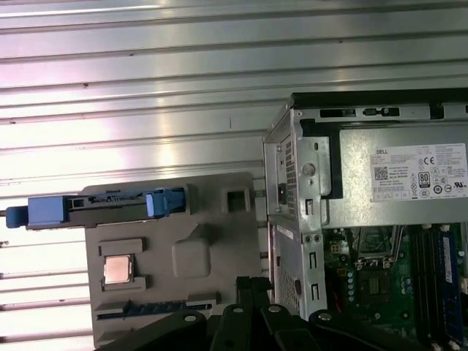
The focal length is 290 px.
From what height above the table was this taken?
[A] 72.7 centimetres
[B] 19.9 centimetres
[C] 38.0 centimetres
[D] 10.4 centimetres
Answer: C
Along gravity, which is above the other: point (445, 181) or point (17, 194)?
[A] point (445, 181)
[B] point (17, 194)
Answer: A
